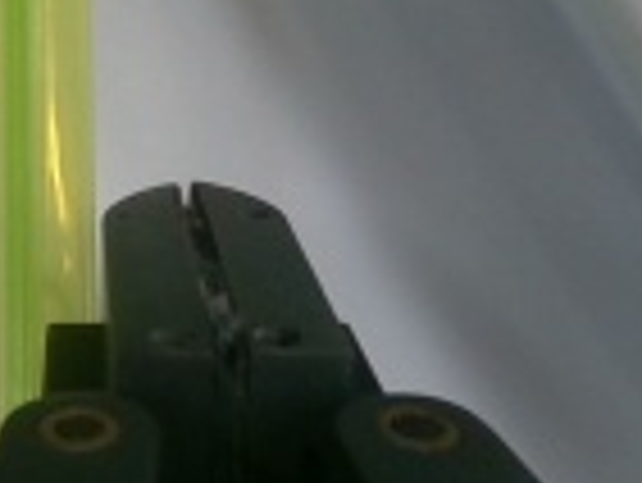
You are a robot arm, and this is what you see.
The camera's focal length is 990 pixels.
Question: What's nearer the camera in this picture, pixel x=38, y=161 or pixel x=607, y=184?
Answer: pixel x=38, y=161

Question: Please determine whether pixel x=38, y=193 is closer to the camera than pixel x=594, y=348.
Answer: Yes.

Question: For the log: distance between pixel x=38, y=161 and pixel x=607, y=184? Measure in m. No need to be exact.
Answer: 0.09

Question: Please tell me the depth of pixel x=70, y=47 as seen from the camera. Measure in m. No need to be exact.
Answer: 0.15

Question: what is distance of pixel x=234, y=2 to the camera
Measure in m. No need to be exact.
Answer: 0.16

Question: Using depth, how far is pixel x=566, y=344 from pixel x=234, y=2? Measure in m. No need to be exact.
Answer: 0.08

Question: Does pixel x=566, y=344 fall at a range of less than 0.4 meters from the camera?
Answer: Yes.

